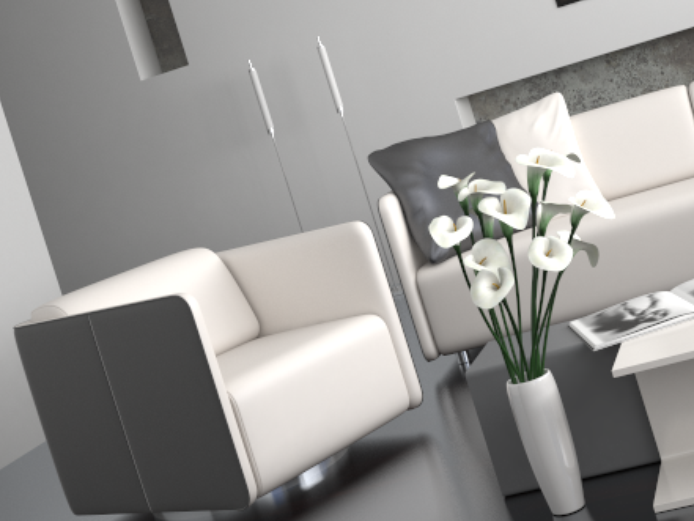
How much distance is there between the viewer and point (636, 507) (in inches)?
118

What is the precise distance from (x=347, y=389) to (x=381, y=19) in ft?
11.8

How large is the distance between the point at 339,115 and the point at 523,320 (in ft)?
9.58

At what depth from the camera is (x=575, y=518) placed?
3.07m

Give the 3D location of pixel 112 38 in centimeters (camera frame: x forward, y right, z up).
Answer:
(783, -132, 125)

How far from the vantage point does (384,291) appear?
4.28 meters

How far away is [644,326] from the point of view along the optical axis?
10.3ft

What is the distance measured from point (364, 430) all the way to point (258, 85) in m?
3.57

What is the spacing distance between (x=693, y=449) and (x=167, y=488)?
1.58m

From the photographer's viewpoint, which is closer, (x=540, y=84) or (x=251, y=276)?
(x=251, y=276)

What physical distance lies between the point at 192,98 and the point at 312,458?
410cm

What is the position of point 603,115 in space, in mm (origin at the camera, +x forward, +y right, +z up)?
(5266, 989, 557)

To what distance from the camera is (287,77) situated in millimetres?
7540

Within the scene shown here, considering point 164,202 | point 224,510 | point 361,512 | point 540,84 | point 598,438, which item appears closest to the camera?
point 598,438

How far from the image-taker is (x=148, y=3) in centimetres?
802

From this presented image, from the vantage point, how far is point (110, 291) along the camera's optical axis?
173 inches

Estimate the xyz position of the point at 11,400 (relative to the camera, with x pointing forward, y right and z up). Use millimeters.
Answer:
(6099, -1419, -584)

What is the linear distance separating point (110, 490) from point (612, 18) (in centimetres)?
386

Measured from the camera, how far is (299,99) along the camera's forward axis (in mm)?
7543

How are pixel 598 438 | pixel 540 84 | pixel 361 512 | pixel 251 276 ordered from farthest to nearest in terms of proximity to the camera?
1. pixel 540 84
2. pixel 251 276
3. pixel 361 512
4. pixel 598 438

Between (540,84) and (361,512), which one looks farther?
(540,84)

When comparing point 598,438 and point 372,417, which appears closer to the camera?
point 598,438

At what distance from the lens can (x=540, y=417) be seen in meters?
3.07
